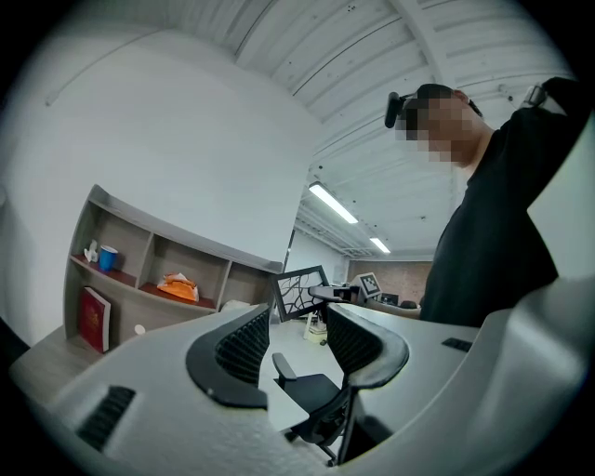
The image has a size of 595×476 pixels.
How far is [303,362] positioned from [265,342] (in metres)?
2.522

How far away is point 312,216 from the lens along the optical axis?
3370mm

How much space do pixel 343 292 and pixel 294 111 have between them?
1.525m

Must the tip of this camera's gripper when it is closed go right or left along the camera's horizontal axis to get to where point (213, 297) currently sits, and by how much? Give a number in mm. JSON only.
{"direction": "left", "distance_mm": 396}

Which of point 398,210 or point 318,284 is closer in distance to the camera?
point 318,284

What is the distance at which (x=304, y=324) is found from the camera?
3570 mm

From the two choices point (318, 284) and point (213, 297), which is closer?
point (318, 284)

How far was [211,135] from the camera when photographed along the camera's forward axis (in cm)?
61.6

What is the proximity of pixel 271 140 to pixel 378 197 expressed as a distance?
2.165 meters

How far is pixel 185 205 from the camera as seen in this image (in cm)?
53.9

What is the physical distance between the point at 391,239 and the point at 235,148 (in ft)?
14.011

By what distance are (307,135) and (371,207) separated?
2061 mm

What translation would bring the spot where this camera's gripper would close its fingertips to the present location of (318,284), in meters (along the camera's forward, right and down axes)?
(0.256, 0.048, 0.075)

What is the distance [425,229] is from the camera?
2.637m

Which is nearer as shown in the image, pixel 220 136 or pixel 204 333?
pixel 204 333

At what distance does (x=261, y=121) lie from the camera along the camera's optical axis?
0.833 meters

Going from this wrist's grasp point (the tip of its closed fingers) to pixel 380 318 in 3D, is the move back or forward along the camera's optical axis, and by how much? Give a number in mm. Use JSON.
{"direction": "back", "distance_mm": 34}

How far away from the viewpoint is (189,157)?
546mm

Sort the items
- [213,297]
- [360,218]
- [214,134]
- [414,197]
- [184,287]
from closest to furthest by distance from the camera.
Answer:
1. [184,287]
2. [213,297]
3. [214,134]
4. [414,197]
5. [360,218]

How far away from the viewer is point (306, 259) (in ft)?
14.548

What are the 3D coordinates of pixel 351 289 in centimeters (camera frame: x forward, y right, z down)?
(33.2, 13.8, 13.5)

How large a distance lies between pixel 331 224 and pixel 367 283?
11.337 feet

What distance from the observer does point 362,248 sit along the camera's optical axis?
15.175ft

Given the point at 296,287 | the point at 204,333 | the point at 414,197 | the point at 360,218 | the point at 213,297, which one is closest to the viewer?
the point at 204,333

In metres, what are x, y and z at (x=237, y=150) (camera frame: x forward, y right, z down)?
(0.717, -0.354, -0.513)

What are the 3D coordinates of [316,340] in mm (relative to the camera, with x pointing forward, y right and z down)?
(2608, 409, 2249)

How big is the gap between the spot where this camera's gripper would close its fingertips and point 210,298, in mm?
668
